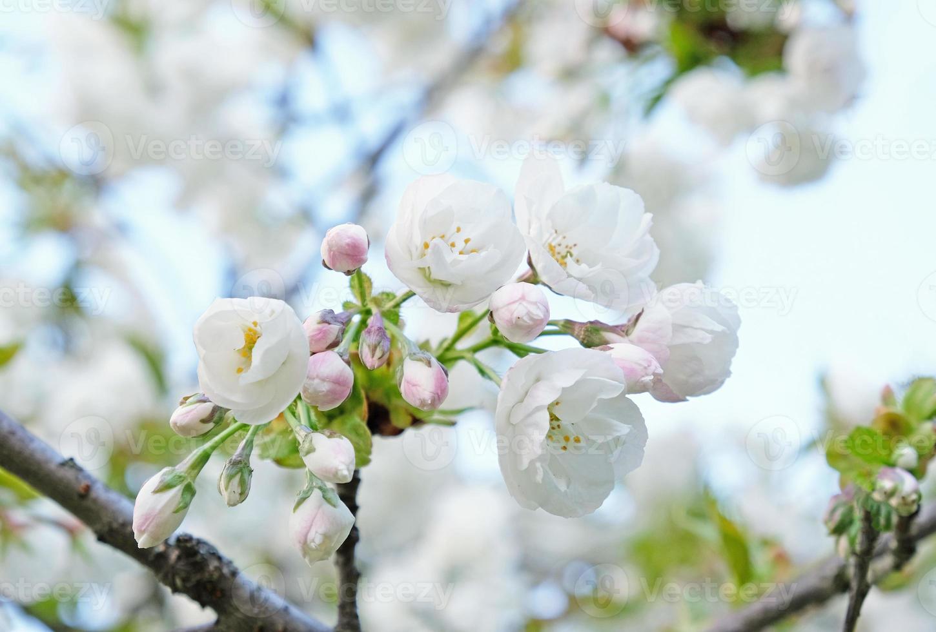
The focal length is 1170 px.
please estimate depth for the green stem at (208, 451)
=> 264 mm
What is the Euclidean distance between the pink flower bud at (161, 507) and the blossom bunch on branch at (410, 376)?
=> 61 mm
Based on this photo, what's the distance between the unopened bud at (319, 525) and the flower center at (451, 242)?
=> 70 mm
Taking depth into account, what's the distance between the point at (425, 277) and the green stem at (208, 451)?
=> 63 mm
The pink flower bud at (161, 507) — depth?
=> 257 mm
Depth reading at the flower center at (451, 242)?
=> 270 mm
